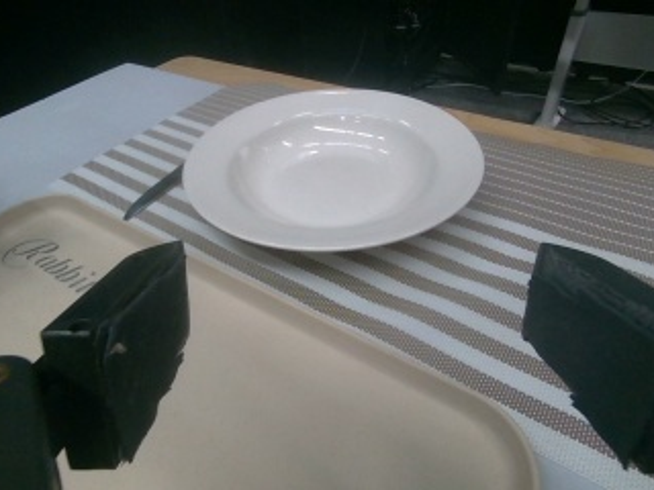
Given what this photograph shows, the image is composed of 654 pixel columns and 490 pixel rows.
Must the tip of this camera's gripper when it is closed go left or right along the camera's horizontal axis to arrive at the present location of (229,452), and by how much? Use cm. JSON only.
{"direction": "left", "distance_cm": 4.9}

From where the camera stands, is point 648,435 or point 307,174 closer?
point 648,435

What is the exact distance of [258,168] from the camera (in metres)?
0.35

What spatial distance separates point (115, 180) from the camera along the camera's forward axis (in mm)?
375

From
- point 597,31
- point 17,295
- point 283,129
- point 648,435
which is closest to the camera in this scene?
point 648,435

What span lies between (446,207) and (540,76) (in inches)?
80.96

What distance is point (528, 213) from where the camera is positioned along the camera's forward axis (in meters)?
0.32

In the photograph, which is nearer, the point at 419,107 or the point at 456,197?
the point at 456,197

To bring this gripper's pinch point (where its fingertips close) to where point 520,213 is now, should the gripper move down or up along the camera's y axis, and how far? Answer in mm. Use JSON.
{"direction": "up", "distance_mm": 29}

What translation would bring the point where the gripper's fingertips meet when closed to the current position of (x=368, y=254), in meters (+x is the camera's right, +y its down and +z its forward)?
(0.022, 0.000, 0.179)

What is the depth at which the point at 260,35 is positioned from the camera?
59.34 inches

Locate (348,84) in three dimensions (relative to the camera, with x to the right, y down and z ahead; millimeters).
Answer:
(75, -570, 1579)

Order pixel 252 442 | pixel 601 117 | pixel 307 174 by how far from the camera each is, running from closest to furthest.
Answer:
pixel 252 442 < pixel 307 174 < pixel 601 117

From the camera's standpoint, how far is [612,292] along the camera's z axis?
7.1 cm

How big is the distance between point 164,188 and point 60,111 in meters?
0.24

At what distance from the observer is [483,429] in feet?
0.66

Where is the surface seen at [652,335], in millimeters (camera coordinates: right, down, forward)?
(45, 13, 62)

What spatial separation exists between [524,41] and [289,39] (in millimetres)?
1071

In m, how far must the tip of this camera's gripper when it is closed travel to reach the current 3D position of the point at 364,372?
0.13

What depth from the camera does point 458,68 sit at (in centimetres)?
207.9

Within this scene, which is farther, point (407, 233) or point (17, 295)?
point (17, 295)

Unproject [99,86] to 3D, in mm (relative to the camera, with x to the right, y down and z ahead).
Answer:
(-281, -196, 536)

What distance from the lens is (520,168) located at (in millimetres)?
362

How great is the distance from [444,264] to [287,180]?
0.459 feet

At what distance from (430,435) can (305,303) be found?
101 millimetres

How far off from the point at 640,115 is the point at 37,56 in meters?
1.92

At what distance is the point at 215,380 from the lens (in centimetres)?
22.6
